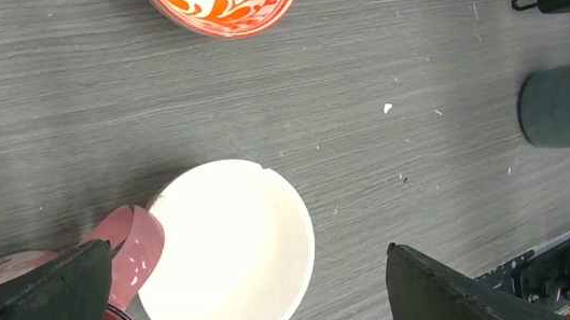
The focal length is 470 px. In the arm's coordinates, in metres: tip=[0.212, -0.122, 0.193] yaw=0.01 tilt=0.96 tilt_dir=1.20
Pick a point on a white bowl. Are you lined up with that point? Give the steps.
White bowl: at (222, 293)
Where the gripper would land if lowered straight down: (170, 230)
Offset right in the image: about 0.063 m
Offset up in the image: about -0.052 m
Image right, in the arm's axes = (cos(yaw), sin(yaw)) = (cos(0.01), sin(0.01)) = (1.000, 0.010)
Image up, in the arm's axes = (-sin(yaw), cos(yaw)) = (-0.010, 1.000)
Move = offset right * image right + offset up * image up = 0.063 * (1.000, 0.010) + (-0.052) * (-0.010, 1.000) = (0.064, -0.051) m
Target = tip + move = (0.212, -0.122) + (0.064, -0.051) = (0.276, -0.173) m
Length of the move = sqrt(0.064^2 + (-0.051)^2) = 0.082 m
Lined up (within 0.02 m)? 0.082 >= 0.02, so no
